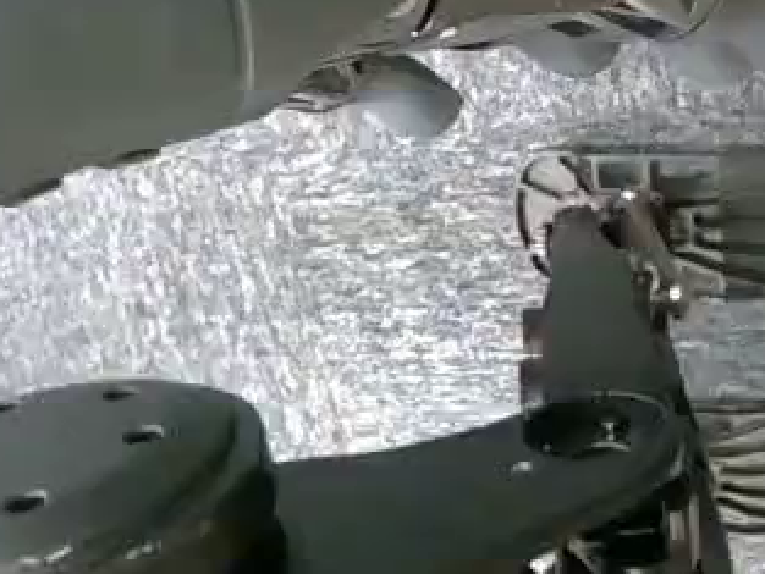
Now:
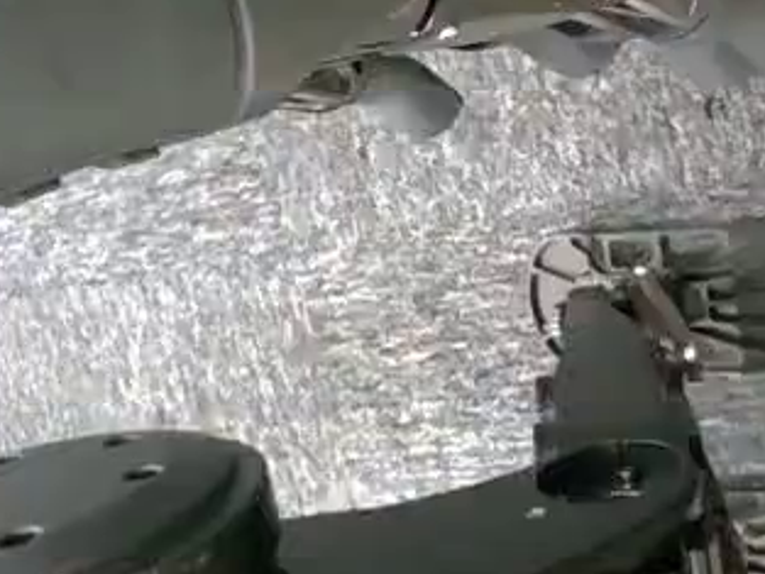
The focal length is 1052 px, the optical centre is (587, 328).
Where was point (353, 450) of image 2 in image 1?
[333, 351]
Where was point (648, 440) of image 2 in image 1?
[633, 394]
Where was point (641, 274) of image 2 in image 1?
[629, 199]
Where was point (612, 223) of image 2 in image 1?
[601, 143]
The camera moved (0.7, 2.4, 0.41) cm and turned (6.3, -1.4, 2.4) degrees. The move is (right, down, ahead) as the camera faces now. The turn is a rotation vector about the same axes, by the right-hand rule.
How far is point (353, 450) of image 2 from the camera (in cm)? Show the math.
Match in image 1: (333, 351)
Lens distortion: small
With the camera's turn undone = (333, 351) rotated by (-6.3, 1.4, -2.4) degrees = (362, 477)
Shift in y = 477 − 450 = 27 px
Pixels from centre = 477 − 328 = 149 px
Depth = (focal length × move down − pixels from centre × move ahead) / shift = (1052 × 2.4 − 149 × 0.41) / 27 = (2524.8 − 61.09) / 27 = 2463.71 / 27 = 91.2 cm
